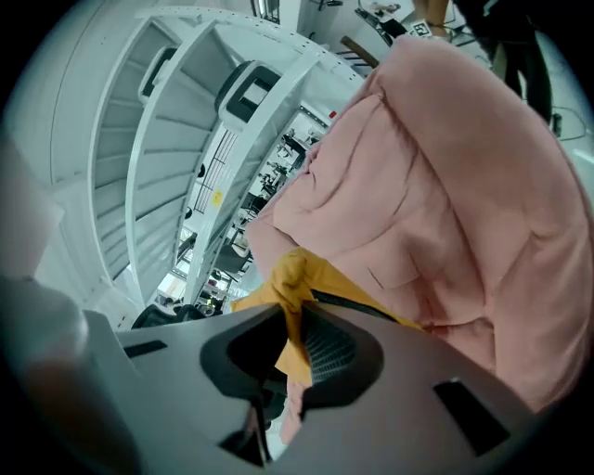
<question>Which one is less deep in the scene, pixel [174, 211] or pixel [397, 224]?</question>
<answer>pixel [397, 224]</answer>
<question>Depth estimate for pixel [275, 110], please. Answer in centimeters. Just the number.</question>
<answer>33</answer>
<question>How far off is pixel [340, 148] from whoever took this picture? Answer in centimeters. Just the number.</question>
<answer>22</answer>
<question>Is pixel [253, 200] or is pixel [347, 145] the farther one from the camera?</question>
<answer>pixel [253, 200]</answer>
